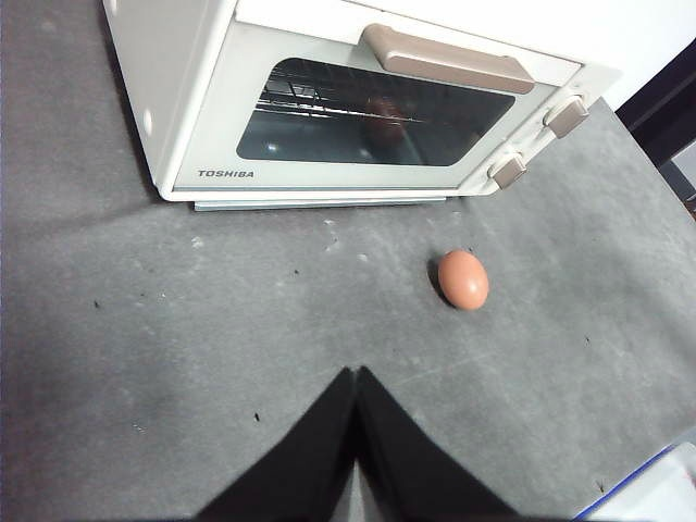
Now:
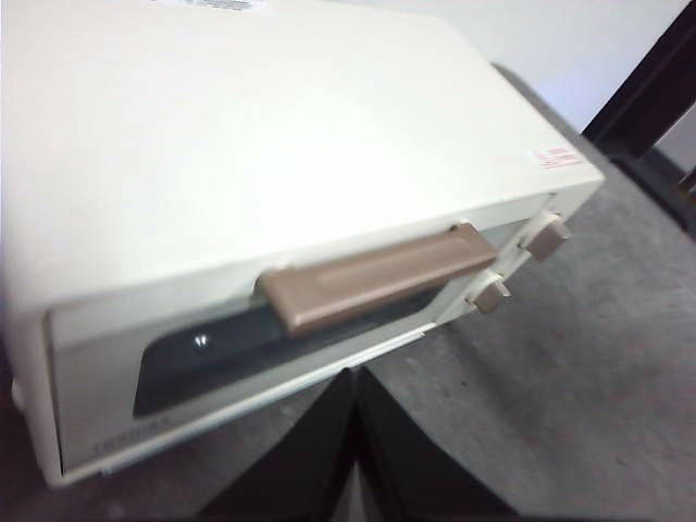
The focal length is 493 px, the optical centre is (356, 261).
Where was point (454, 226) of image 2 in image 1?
[505, 56]
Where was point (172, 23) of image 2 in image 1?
out of view
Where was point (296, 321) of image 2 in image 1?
[390, 55]
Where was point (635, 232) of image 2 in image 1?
[638, 189]
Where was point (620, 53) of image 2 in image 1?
[657, 42]
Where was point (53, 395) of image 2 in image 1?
[210, 78]
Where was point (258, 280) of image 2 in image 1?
[364, 30]
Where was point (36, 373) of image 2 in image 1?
[211, 46]
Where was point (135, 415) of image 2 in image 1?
[237, 152]
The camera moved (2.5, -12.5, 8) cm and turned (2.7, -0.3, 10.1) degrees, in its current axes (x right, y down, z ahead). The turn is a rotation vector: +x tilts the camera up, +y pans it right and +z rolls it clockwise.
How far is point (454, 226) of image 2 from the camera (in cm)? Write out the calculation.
Same point in image 1: (505, 56)
Lens distortion: small
Corrected for the turn = (505, 56) rotated by (-2.7, 0.3, -10.1) degrees = (469, 60)
Shift in y = 60 - 226 = -166 px
Pixels from centre = 60 - 261 = -201 px
Depth = (focal length × move down - pixels from centre × move ahead) / shift = (493 × (-12.5) - (-201) × 8) / (-166) = (-6162.5 - (-1608)) / (-166) = -4554.5 / (-166) = 27.4 cm
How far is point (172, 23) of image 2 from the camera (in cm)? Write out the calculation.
Same point in image 1: out of view, so can't triangulate
Estimated depth ≈ 27.2 cm
